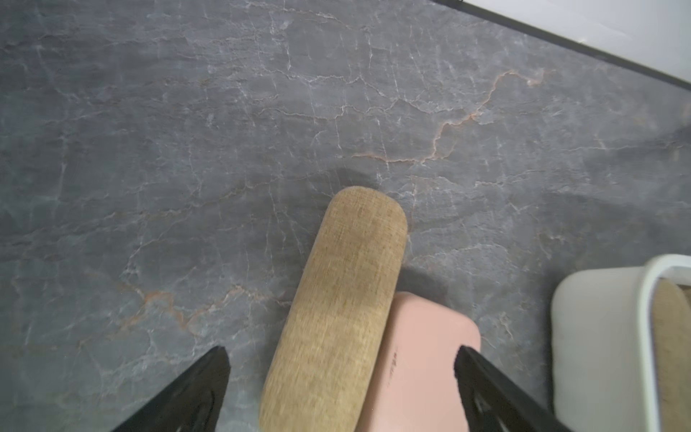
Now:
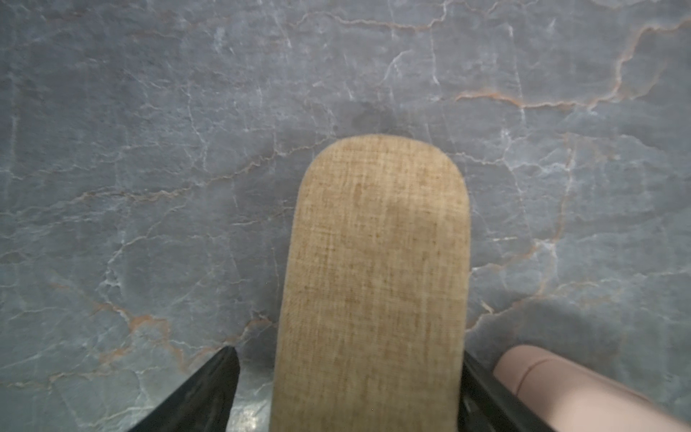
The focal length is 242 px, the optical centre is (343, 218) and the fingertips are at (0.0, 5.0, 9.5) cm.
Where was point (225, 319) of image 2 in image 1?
[213, 290]
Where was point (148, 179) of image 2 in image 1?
[160, 203]
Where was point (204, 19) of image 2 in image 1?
[200, 109]
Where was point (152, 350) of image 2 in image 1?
[160, 315]
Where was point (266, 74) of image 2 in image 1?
[240, 141]
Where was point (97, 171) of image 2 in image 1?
[124, 198]
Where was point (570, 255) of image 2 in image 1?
[418, 240]
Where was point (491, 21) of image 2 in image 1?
[368, 117]
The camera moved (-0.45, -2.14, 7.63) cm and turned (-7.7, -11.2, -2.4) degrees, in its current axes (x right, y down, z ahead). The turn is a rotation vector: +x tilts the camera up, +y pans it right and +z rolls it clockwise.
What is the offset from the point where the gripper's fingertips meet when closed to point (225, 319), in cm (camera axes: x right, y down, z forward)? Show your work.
In image 1: (213, 290)
Lens distortion: small
Without the rotation = (213, 290) rotated by (7.7, 11.2, 2.4) degrees = (270, 248)
Shift in y = 248 - 319 = -71 px
Pixels from centre = 248 - 218 = 30 px
Depth = (focal length * move down - pixels from centre * move ahead) / shift = (242 * (-2.14) - 30 * 7.63) / (-71) = (-517.88 - 228.9) / (-71) = -746.78 / (-71) = 10.5 cm
Right of the camera ≈ -5.1 cm
Down from the camera ≈ 4.1 cm
From the fingertips = (right, down, depth) - fingertips = (-5.1, 4.1, 10.5) - (0.0, 5.0, 9.5) = (-5.1, -0.9, 1.0) cm
Between the fingers? no
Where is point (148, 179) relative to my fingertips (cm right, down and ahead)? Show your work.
In image 1: (160, 203)
Lens distortion: small
Without the rotation = (160, 203) rotated by (7.7, 11.2, 2.4) degrees = (224, 167)
Shift in x = 224 - 148 = 76 px
Pixels from centre = 224 - 343 = -119 px
Depth = (focal length * move right - pixels from centre * move ahead) / shift = (242 * (-0.45) - (-119) * 7.63) / 76 = (-108.9 - (-907.97)) / 76 = 799.07 / 76 = 10.5 cm
Right of the camera = (x - centre x) * depth / focal length = (148 - 343) * 10.5 / 242 = -8.5 cm
Down from the camera = (y - centre y) * depth / focal length = (179 - 218) * 10.5 / 242 = -1.7 cm
From the fingertips = (right, down, depth) - fingertips = (-8.5, -1.7, 10.5) - (0.0, 5.0, 9.5) = (-8.5, -6.7, 1.0) cm
Between the fingers? no
